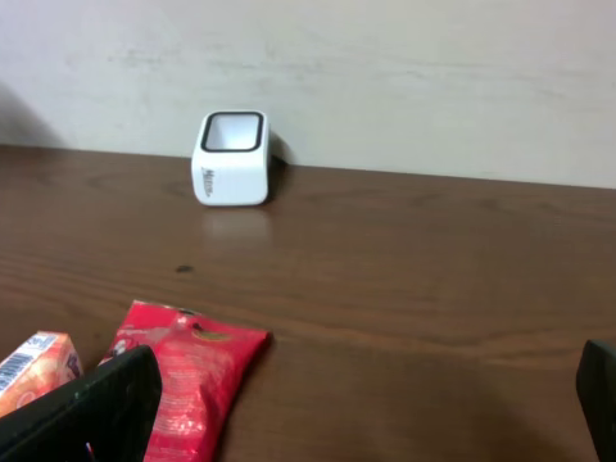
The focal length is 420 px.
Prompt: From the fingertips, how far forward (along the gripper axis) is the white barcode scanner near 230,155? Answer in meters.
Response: Around 0.399m forward.

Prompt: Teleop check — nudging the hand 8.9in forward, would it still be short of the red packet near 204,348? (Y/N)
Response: N

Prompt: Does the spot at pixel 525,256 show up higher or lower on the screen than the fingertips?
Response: In the camera image, the spot at pixel 525,256 appears higher than the fingertips.

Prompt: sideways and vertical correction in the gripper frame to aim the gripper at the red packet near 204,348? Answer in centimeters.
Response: Aligning the claw with the red packet near 204,348 in the gripper's own frame takes 10.4cm to the left and 11.2cm down.

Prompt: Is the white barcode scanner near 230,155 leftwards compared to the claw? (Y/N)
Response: Y

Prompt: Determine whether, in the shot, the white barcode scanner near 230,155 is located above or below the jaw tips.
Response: In the shot, the white barcode scanner near 230,155 is above the jaw tips.

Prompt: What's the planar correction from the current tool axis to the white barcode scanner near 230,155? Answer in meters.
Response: To line the gripper up with the white barcode scanner near 230,155 in its own frame, it should move 0.155m to the left and 0.051m down.

